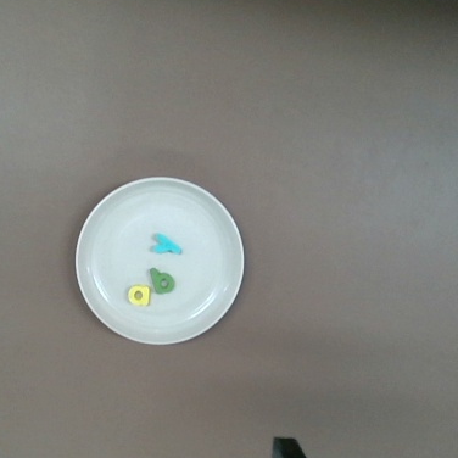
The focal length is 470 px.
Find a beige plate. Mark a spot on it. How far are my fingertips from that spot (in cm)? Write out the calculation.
Where the fingertips would meet: at (137, 447), depth ≈ 16.4 cm
Beige plate: at (102, 301), depth ≈ 57.1 cm
Forward = object depth − fingertip depth = 57.1 − 16.4 = 40.7 cm
Right of the fingertips ≈ -6.9 cm
Down from the fingertips ≈ -2.9 cm
Distance = √(forward² + right² + down²) = √(40.7² + (-6.9)² + (-2.9)²) = 41.4 cm
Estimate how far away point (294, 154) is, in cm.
56.7
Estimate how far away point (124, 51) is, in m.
0.539
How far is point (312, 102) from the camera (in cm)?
55.9
